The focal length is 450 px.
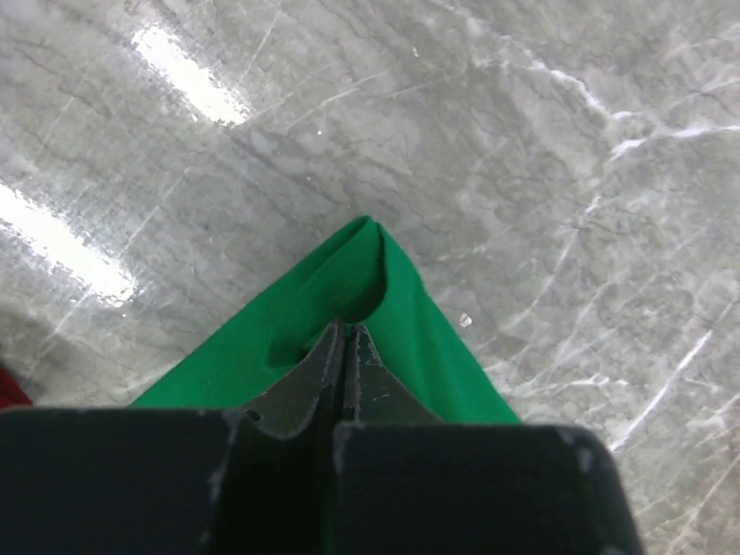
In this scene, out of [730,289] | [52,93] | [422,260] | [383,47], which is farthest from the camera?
[730,289]

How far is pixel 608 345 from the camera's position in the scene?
10.10 inches

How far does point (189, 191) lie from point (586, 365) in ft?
0.74

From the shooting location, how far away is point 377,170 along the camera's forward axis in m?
0.19

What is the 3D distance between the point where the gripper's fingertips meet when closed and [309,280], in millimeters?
52

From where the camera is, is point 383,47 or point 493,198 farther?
point 493,198

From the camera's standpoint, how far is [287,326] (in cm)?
19.6

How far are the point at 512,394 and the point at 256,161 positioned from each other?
178 millimetres

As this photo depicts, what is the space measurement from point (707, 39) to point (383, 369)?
0.25 m

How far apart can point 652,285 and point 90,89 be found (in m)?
0.28

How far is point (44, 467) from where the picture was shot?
0.102ft

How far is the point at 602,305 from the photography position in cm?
24.8

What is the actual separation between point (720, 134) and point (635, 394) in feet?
0.51

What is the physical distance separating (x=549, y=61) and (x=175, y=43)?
15.7cm

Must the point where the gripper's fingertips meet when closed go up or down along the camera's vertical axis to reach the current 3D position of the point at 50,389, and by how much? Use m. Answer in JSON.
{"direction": "down", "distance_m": 0.026}

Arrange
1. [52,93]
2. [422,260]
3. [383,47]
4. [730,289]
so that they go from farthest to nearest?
[730,289]
[422,260]
[383,47]
[52,93]

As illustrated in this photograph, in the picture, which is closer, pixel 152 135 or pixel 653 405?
pixel 152 135

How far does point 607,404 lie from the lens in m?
0.27

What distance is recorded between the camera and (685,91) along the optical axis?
0.23 m

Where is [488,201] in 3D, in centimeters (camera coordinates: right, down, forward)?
(5.6, -3.7, 21.2)

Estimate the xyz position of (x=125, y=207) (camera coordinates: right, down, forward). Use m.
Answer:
(-0.092, -0.028, 0.170)

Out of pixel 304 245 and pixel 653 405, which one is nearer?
pixel 304 245

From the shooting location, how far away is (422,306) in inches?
8.43

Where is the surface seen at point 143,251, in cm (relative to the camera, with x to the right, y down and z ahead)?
(-8.8, -1.1, 17.6)

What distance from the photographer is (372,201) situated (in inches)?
7.73

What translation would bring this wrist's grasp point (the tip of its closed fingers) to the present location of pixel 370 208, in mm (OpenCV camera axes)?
(7, -49, 47)

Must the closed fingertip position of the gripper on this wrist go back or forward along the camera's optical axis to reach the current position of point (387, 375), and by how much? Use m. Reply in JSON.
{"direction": "back", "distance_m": 0.050}
